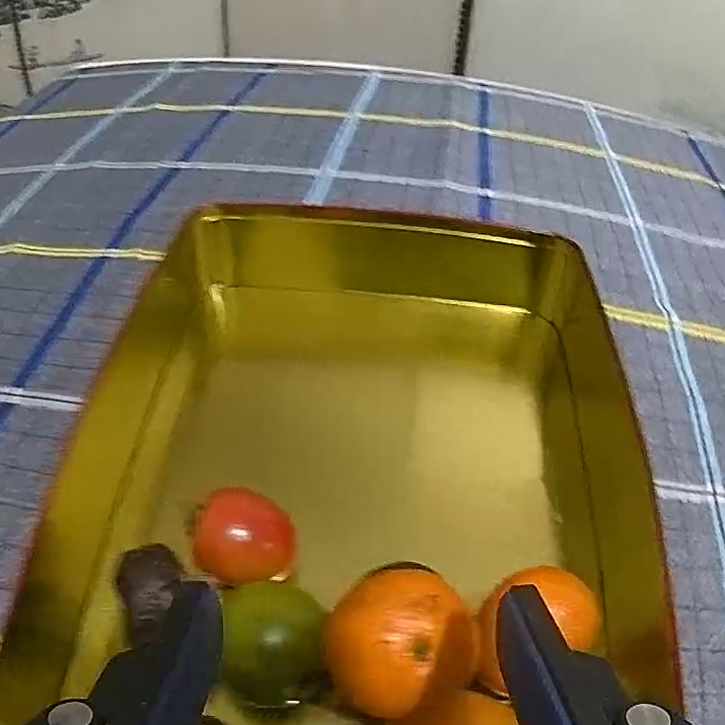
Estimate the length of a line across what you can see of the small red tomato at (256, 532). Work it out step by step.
Real size ≈ 3.2 cm
Edge pixels: (191, 540), (293, 529)
Size in pixels = sqrt((293 - 191)^2 + (540 - 529)^2) = 103 px
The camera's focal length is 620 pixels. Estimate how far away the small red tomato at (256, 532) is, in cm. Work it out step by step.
Distance = focal length * real size / size in pixels = 620 * 3.2 / 103 = 19.3 cm
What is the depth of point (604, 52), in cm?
72.3
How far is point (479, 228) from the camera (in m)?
0.259
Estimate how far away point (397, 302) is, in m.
0.291
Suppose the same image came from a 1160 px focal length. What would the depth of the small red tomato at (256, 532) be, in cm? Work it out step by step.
Distance = focal length * real size / size in pixels = 1160 * 3.2 / 103 = 36.0 cm
